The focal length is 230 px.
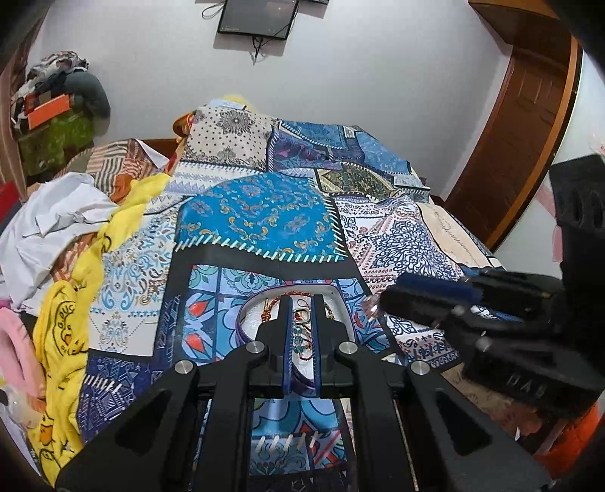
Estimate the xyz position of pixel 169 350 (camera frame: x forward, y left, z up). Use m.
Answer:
(0.162, 0.116, -0.092)

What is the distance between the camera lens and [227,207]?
11.59 inches

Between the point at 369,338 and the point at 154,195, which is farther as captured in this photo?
the point at 154,195

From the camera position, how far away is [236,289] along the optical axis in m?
0.221

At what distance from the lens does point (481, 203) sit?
5.187 feet

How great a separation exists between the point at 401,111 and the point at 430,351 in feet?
5.857

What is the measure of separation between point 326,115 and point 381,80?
481 millimetres

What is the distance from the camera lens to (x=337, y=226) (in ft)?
1.121

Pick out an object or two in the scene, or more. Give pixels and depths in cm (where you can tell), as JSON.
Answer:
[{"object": "small ring", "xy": [301, 316]}, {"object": "tray", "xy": [342, 303], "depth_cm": 20.8}, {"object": "quilt", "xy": [261, 216], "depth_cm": 31.7}]

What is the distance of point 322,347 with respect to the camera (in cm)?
8.3

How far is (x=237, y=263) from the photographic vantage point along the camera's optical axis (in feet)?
0.784

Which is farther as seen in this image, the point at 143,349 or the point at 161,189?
the point at 161,189

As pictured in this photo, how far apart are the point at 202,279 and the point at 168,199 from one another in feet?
0.854

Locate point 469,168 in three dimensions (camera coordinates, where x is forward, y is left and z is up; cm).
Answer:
(173.0, -160.5, 72.8)

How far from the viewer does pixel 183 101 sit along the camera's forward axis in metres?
1.101

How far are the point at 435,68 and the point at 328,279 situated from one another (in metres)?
1.908

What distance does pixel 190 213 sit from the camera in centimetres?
26.8
